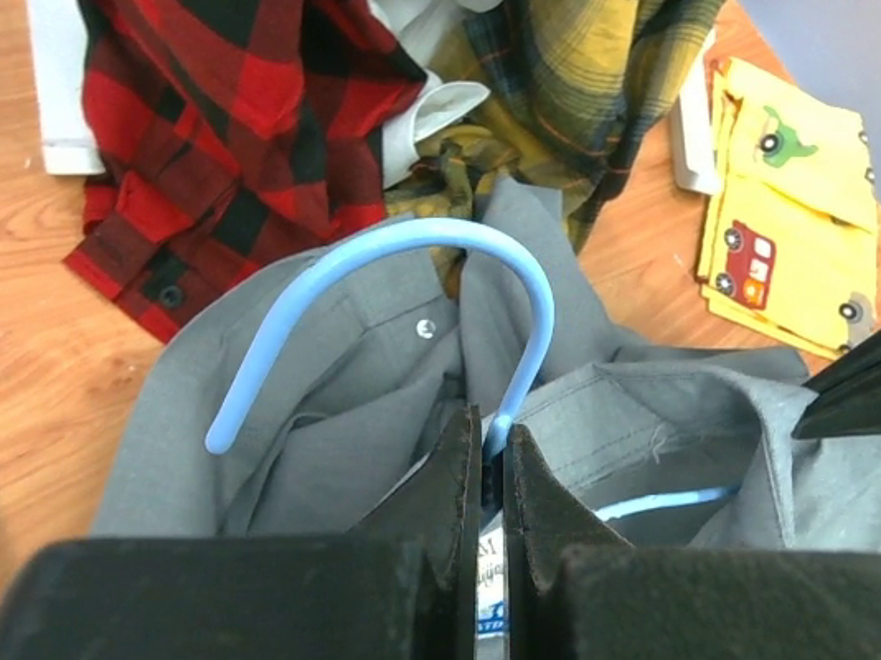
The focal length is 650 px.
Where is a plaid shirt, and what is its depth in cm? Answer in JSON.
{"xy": [246, 78], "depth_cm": 24.1}
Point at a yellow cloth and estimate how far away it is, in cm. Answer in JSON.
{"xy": [786, 268], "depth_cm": 56.7}
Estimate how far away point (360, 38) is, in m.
0.321
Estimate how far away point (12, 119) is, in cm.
36.6
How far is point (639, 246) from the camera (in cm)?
51.8
